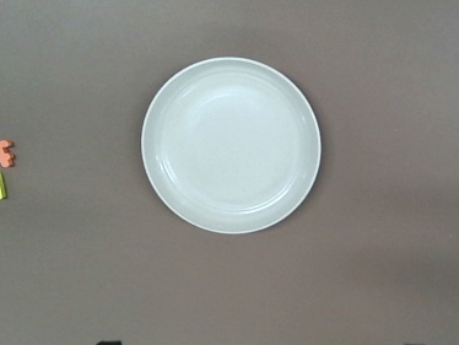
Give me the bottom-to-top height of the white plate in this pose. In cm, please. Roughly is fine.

2 cm

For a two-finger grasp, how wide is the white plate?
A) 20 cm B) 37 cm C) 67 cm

A

